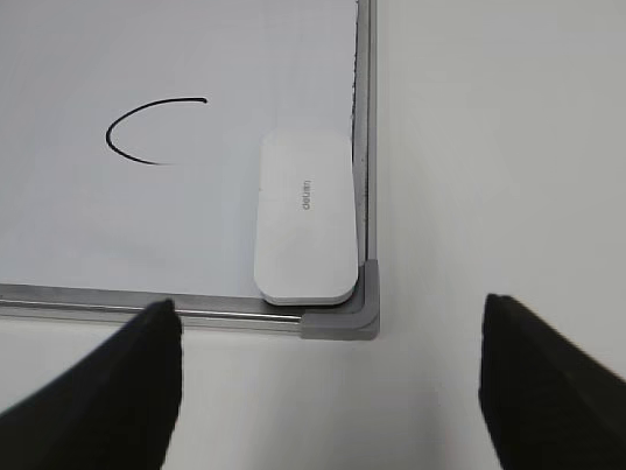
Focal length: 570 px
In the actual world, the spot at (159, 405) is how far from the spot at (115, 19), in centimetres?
46.7 centimetres
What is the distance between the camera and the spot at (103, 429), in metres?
0.084 metres
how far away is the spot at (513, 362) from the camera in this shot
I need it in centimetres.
10.2 centimetres
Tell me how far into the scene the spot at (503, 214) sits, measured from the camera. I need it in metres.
0.388 metres
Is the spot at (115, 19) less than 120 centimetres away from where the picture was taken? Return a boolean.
True
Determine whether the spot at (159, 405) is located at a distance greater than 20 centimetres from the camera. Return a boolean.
False
